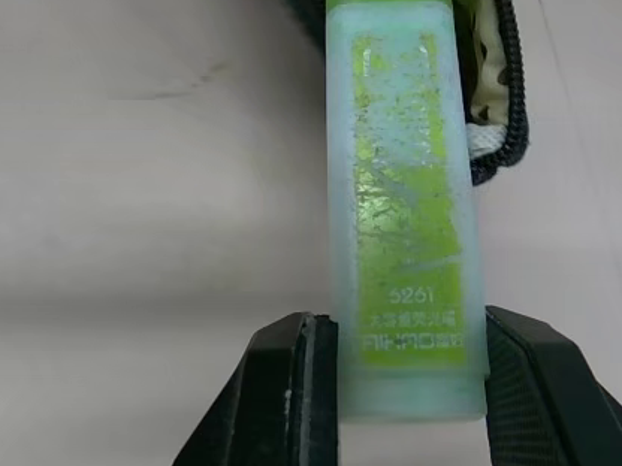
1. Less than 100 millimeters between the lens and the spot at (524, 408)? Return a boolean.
True
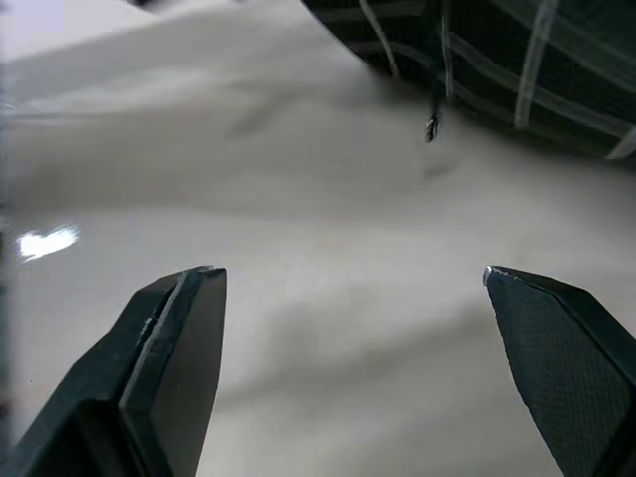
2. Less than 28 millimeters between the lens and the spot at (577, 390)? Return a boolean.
False
